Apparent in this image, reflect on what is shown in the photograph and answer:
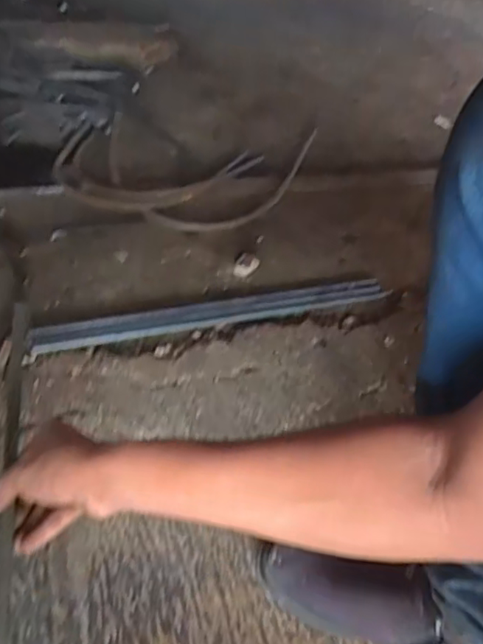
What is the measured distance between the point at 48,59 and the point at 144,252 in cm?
74.1

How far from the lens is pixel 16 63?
4.421ft

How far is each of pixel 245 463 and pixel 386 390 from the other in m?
0.40

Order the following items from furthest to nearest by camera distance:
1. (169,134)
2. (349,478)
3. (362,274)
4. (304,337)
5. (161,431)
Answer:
(169,134) → (362,274) → (304,337) → (161,431) → (349,478)

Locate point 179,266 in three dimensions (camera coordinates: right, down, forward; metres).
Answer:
(-0.095, -0.084, 0.917)

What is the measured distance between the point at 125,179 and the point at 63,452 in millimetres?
727

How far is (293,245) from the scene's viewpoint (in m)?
0.98

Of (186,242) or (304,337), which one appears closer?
(304,337)

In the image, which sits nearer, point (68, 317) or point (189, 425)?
point (189, 425)

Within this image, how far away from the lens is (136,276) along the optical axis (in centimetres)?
87.0

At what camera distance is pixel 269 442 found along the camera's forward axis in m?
0.39

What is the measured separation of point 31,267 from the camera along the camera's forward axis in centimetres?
85.1

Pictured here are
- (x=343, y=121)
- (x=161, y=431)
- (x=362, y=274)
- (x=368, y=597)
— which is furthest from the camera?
(x=343, y=121)

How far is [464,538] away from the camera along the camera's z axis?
1.062 ft

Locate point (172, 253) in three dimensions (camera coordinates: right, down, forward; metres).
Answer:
(-0.106, -0.104, 0.924)

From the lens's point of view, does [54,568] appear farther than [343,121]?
No

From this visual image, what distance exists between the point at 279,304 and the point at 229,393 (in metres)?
0.18

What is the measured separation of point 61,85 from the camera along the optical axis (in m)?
1.27

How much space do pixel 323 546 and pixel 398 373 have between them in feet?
1.41

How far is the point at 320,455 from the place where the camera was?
366 mm

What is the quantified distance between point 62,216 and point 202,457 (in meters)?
0.67

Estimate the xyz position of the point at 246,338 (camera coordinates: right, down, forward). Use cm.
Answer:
(0.7, 2.3, 77.9)

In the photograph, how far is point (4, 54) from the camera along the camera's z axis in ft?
4.37
